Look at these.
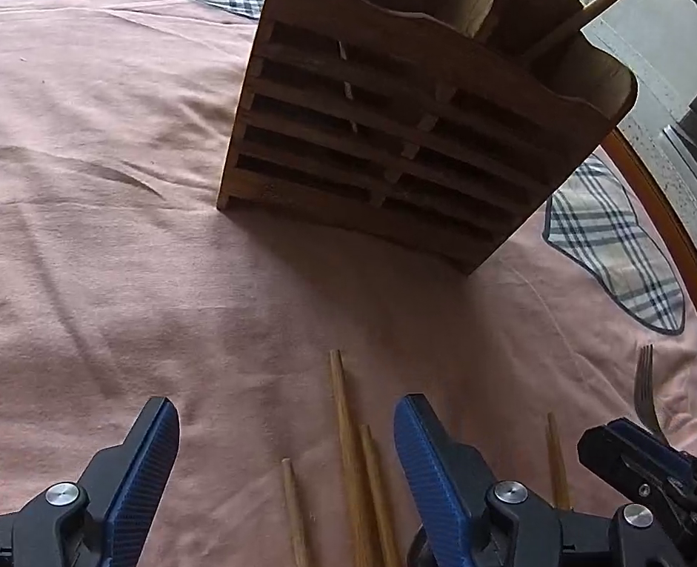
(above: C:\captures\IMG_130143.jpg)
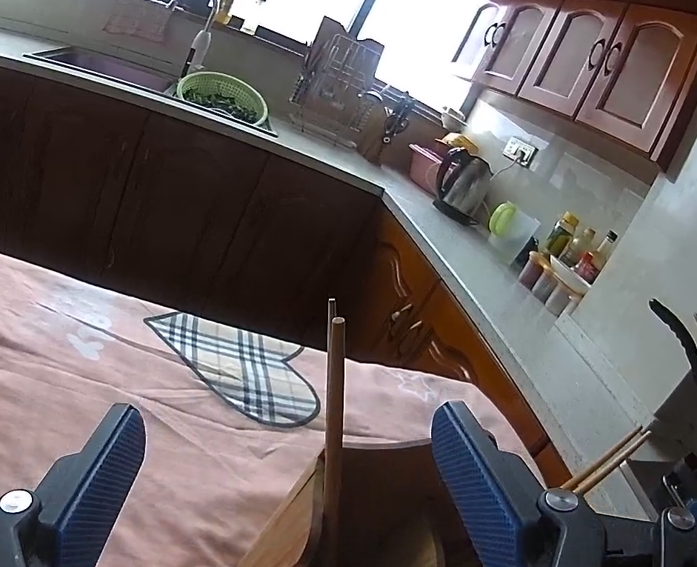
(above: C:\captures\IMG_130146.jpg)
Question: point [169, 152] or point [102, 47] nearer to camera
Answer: point [169, 152]

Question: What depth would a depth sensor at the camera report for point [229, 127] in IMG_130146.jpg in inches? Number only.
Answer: 48.4

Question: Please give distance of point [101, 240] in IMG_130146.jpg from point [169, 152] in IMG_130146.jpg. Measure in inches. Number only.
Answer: 14.4

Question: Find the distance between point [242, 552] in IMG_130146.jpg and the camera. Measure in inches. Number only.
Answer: 11.5

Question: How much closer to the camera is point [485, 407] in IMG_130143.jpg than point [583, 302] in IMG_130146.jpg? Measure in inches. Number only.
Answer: 33.7

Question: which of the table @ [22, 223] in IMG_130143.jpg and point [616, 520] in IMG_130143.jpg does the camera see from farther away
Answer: table @ [22, 223] in IMG_130143.jpg

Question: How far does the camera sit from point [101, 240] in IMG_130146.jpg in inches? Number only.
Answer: 51.0

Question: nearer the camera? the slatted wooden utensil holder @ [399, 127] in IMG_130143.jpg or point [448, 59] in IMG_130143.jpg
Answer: point [448, 59] in IMG_130143.jpg

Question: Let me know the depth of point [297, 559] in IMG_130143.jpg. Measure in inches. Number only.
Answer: 5.8

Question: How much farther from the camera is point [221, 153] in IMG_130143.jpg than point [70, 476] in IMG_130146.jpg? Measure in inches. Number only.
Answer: 6.5

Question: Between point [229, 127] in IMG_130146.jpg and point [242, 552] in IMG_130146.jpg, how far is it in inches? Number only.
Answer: 45.8

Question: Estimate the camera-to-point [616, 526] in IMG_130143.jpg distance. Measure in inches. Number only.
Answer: 2.8

